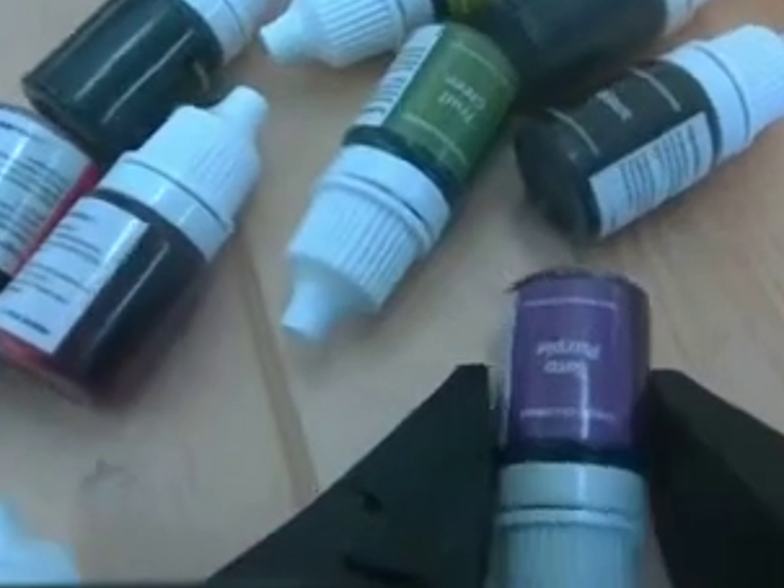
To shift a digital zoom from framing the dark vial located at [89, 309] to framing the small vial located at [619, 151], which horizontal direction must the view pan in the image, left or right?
Right.
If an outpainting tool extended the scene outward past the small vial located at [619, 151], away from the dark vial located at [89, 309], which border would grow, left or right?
Right.
